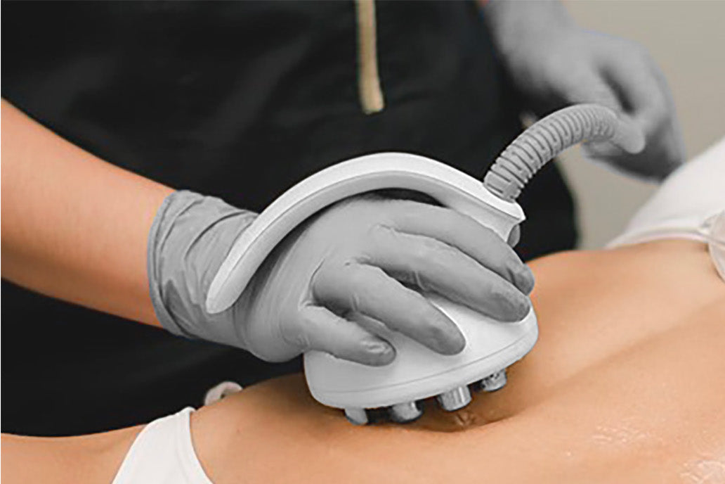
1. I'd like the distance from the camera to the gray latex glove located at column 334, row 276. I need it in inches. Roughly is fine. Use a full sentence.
The distance from the camera to the gray latex glove located at column 334, row 276 is 32 inches.
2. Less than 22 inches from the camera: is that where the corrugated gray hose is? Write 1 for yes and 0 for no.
0
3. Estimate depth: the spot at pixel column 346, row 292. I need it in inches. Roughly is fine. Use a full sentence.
From where the picture was taken, the spot at pixel column 346, row 292 is about 32 inches away.
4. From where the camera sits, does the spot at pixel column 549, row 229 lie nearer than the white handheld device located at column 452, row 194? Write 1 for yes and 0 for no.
0
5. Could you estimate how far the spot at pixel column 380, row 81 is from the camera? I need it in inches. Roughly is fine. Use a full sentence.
From where the picture was taken, the spot at pixel column 380, row 81 is about 44 inches away.
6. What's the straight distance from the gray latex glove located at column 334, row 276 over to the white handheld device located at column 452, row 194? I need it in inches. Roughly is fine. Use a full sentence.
The actual distance between the gray latex glove located at column 334, row 276 and the white handheld device located at column 452, row 194 is close to 3 inches.
